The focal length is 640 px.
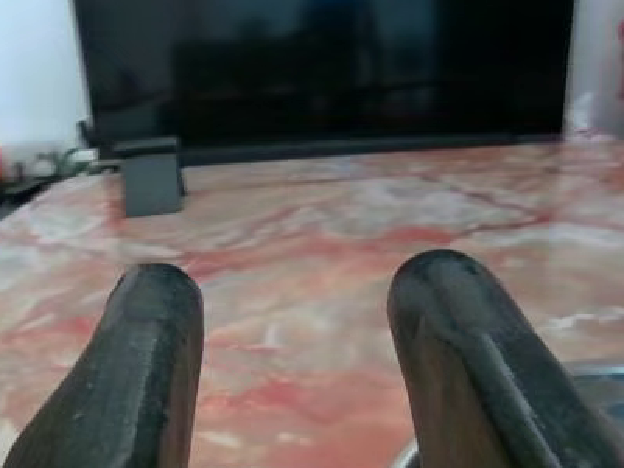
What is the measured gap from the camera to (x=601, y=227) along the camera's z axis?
560 millimetres

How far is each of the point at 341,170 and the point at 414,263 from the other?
729 millimetres

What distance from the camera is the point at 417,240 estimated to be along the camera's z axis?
1.825 ft

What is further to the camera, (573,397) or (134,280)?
(134,280)

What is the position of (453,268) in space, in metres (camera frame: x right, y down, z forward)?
(0.022, 0.005, 0.100)

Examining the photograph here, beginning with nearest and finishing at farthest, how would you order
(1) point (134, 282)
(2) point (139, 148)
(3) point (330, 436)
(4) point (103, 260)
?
(1) point (134, 282) → (3) point (330, 436) → (4) point (103, 260) → (2) point (139, 148)

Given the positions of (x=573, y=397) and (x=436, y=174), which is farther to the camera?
(x=436, y=174)

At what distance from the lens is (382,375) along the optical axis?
0.355 meters

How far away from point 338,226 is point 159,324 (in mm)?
529

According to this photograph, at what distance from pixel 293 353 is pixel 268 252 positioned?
0.597 feet

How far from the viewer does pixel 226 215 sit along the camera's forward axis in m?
0.668

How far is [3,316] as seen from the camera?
45.6 cm

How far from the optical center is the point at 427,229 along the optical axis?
58.2 centimetres

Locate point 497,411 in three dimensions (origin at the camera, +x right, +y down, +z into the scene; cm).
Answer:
(1.9, 1.9, 6.8)

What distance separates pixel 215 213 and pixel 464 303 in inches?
23.70

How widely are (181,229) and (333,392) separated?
0.336 metres

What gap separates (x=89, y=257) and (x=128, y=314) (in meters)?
0.522

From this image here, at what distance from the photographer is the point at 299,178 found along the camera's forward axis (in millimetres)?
808

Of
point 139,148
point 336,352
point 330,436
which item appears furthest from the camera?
point 139,148

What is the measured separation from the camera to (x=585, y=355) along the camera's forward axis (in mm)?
365

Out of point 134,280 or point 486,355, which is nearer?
point 486,355

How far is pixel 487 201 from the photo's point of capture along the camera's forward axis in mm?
655

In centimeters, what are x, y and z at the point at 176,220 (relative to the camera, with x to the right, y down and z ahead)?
(-14.4, -1.5, 66.8)
